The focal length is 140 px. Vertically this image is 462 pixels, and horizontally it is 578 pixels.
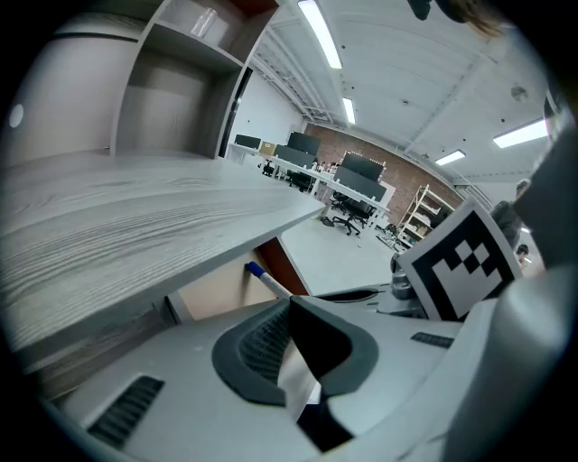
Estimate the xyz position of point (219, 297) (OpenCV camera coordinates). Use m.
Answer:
(-0.096, 0.098, 0.169)

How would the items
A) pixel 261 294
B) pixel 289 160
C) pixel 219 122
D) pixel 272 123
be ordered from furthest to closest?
1. pixel 272 123
2. pixel 289 160
3. pixel 219 122
4. pixel 261 294

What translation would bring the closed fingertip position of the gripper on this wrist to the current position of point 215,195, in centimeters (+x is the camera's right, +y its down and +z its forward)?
(-8.2, -8.7, 2.0)

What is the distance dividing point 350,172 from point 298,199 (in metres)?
2.028

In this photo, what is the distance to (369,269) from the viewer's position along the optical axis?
161.2 centimetres

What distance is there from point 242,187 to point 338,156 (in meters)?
4.924

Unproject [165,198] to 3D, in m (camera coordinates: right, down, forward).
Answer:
(-0.100, -0.024, 0.090)

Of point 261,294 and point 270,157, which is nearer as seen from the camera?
point 261,294

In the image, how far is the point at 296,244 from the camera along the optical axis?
60.38 inches

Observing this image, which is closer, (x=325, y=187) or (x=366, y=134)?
(x=325, y=187)

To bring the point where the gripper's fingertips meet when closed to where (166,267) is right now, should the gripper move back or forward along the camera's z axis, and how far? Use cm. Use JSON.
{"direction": "back", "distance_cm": 6.3}

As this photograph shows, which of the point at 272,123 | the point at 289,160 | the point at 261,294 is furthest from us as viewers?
the point at 272,123

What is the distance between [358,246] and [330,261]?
38.32 inches

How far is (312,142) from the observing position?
206.7 centimetres

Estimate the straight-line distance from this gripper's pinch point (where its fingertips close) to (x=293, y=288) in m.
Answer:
0.155

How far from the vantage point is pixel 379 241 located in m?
2.881

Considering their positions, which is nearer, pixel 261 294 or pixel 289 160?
pixel 261 294

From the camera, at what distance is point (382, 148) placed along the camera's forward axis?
3457 millimetres

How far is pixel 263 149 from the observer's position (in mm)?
2355

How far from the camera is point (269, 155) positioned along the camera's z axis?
2.340m

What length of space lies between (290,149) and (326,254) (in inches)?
72.81

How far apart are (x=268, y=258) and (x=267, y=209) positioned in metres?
0.147

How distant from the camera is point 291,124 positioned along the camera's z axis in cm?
380.3

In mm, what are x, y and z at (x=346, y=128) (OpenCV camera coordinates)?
(1962, -3291, 3704)

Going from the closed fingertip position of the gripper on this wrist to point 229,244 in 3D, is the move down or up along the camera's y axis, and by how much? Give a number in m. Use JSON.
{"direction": "up", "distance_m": 0.044}

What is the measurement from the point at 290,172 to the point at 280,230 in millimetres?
3015

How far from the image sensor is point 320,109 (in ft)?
10.437
